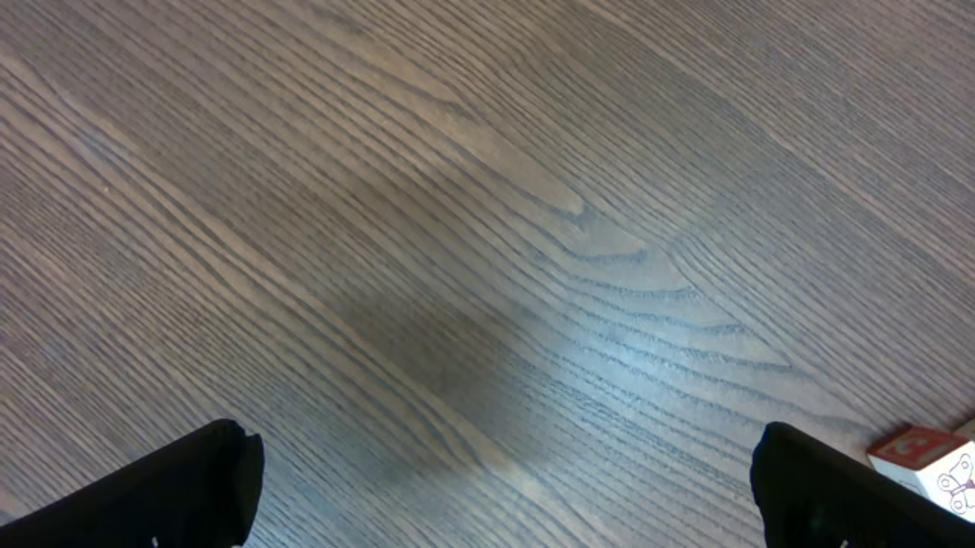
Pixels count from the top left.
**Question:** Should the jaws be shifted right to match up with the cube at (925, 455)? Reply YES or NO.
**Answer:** YES

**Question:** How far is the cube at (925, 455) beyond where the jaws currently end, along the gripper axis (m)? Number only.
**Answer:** 0.095

